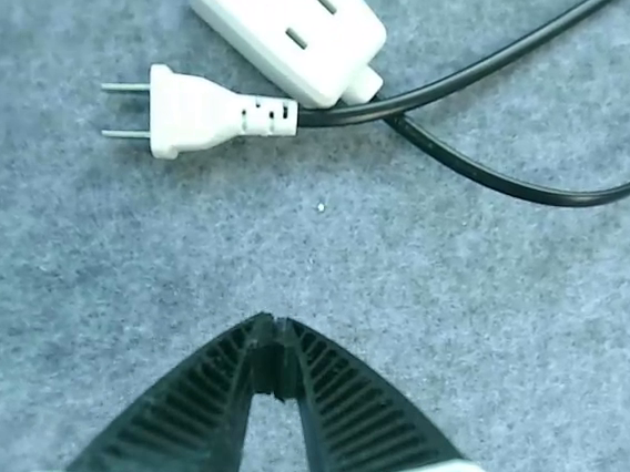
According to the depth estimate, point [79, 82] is 140 millimeters from the camera.
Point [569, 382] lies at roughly 172 millimeters from the camera.
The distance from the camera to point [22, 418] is 144 millimeters.
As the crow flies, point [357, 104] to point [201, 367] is 83 millimeters.
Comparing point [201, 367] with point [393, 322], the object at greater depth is point [393, 322].
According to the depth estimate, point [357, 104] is 142 millimeters from the camera.
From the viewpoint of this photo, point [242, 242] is 152 millimeters away.
